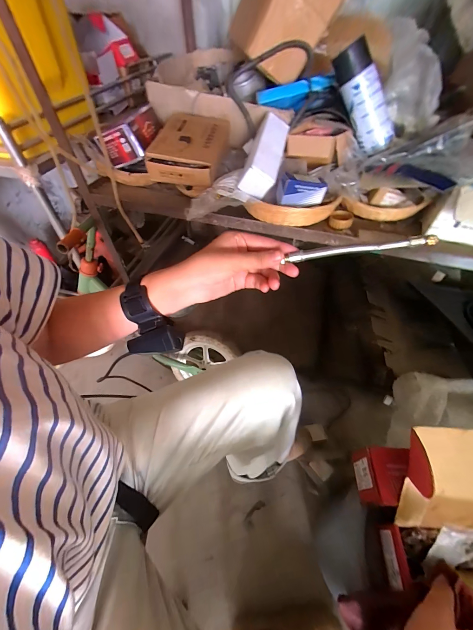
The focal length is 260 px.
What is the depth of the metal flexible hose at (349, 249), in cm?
28.8
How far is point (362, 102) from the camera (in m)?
0.521
